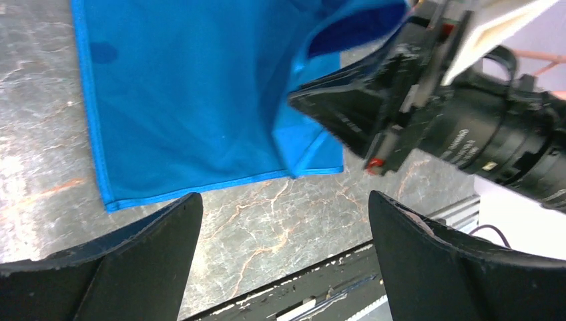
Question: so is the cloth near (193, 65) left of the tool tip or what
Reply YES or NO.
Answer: YES

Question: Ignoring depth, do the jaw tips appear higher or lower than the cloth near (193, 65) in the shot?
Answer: lower

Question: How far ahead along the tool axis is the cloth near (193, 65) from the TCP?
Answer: 175 millimeters

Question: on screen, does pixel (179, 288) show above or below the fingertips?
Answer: below

